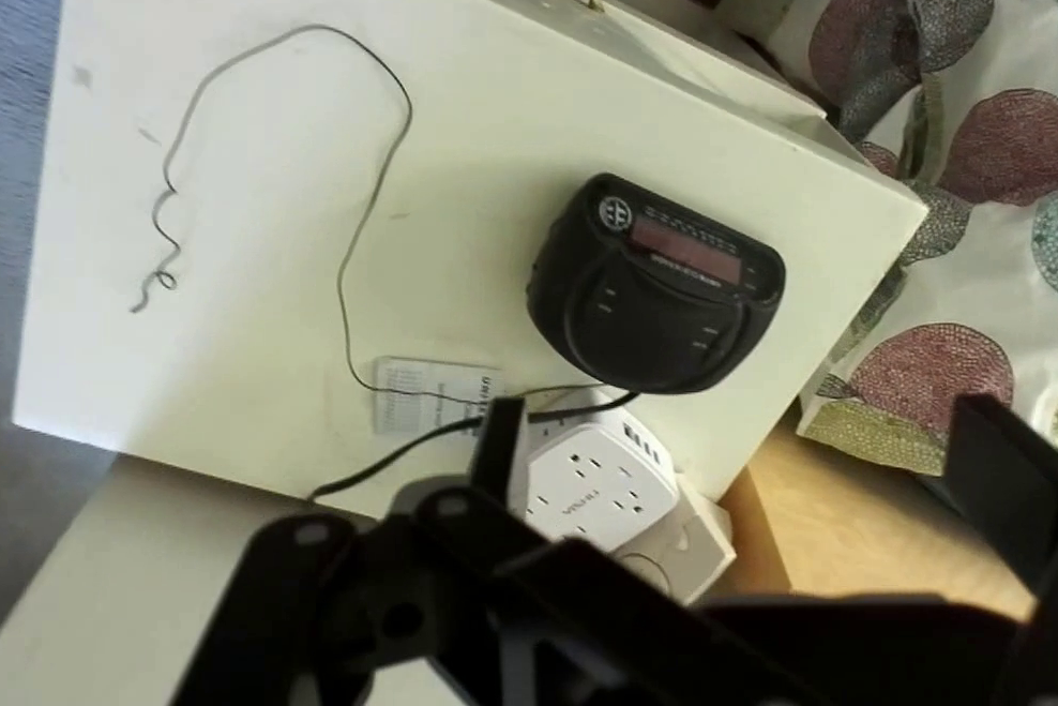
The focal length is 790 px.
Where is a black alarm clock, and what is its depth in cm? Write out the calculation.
Pixel: (660, 288)
Endpoints: (541, 247), (755, 346)
Size in the image = √((755 − 541)² + (346 − 247)²) = 236 px
Actual size ≈ 13.4 cm
Distance from the camera = focal length × actual size / size in the image = 790 × 13.4 / 236 = 44.9 cm
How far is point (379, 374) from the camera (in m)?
0.488
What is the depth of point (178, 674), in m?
0.457
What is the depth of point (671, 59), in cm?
58.2
